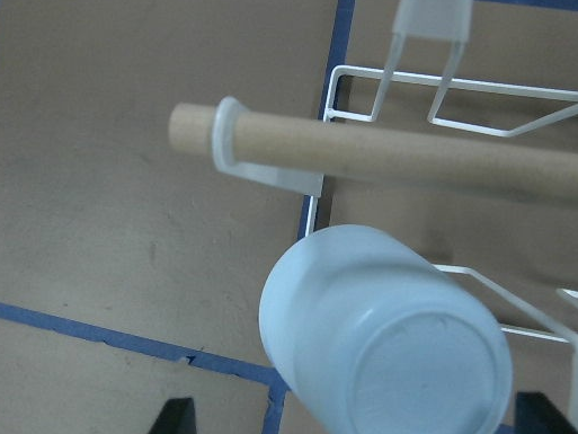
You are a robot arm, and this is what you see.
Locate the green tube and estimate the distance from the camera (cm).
no green tube visible
Where in the image do you see the pale-blue cup, and how far from the camera (in cm)?
[384, 353], 13.8 cm
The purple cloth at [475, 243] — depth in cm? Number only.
no purple cloth visible
The spot at pixel [133, 378] — depth in cm? Number only.
33.0
